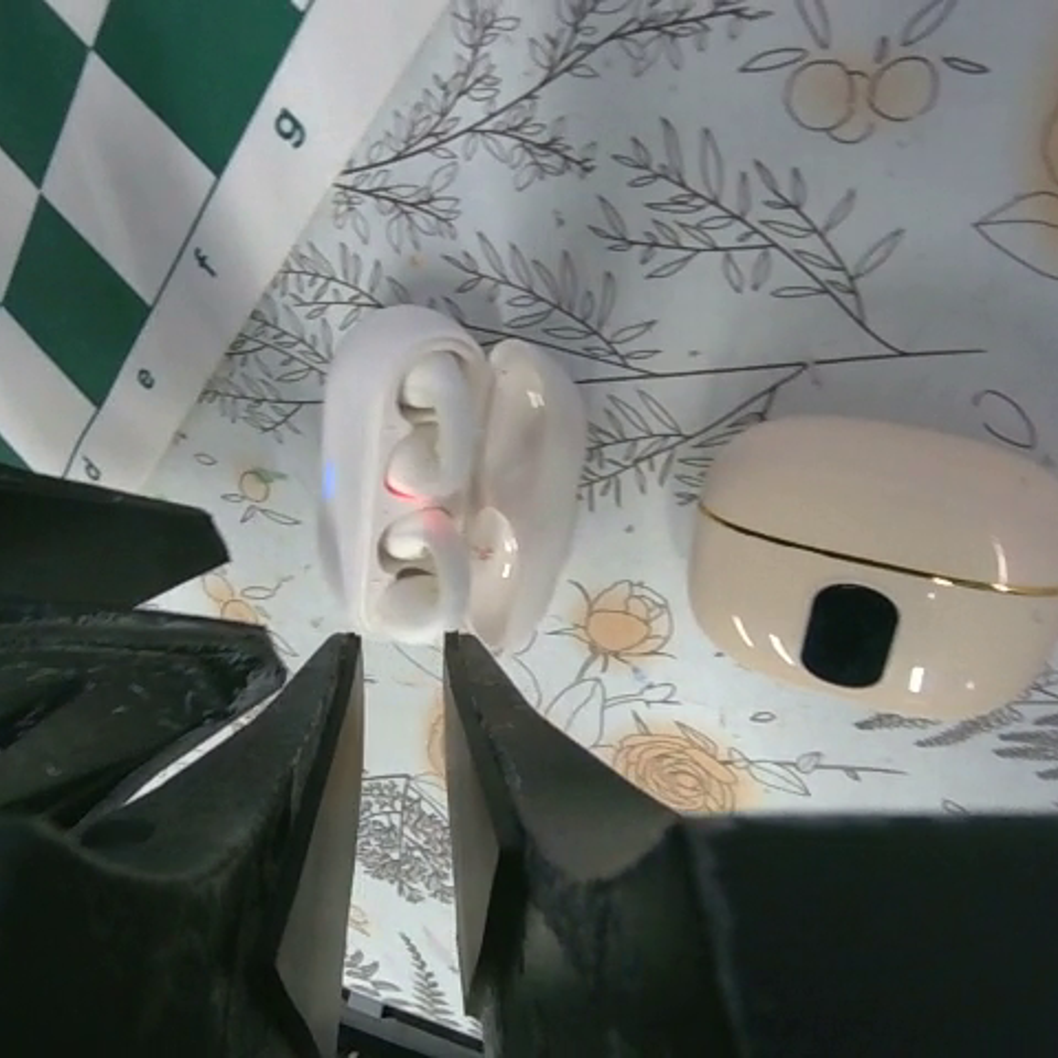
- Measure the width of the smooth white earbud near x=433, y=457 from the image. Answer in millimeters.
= 12
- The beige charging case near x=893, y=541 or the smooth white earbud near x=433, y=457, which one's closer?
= beige charging case
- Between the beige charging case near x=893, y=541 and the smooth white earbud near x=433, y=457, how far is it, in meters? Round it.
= 0.07
